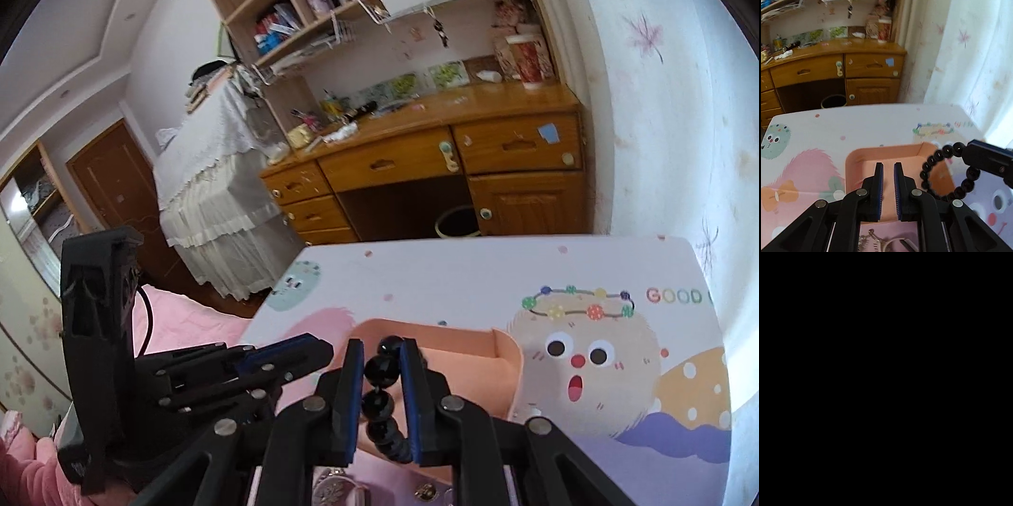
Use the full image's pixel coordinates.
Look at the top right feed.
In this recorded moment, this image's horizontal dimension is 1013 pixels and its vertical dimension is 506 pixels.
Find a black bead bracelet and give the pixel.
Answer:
(943, 170)

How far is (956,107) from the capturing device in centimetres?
45.0

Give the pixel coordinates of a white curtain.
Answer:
[995, 62]

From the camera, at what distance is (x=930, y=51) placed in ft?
1.520

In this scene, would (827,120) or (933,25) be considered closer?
(827,120)

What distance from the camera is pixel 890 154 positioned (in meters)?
0.255

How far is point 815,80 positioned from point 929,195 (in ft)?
2.686

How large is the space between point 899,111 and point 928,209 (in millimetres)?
334

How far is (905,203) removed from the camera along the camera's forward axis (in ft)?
0.227

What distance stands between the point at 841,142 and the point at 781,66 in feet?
2.289

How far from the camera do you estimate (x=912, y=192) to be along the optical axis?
75 mm

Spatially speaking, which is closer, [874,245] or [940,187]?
[874,245]

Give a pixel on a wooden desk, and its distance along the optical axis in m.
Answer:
(835,69), 0.664 m

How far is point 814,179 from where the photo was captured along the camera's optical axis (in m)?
0.215

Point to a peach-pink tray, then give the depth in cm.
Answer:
(887, 153), 25.0 cm

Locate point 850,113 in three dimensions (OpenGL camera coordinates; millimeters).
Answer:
(-99, 34, -352)

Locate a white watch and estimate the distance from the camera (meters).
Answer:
(878, 246), 0.148 meters

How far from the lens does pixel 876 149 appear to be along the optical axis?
9.20 inches

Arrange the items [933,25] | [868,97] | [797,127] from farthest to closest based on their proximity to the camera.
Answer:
1. [868,97]
2. [933,25]
3. [797,127]

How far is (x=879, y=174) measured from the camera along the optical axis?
0.098m

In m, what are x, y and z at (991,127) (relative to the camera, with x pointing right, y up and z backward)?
(0.329, 0.002, -0.325)

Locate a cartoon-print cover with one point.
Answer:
(805, 160)

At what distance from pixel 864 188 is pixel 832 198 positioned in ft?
0.539
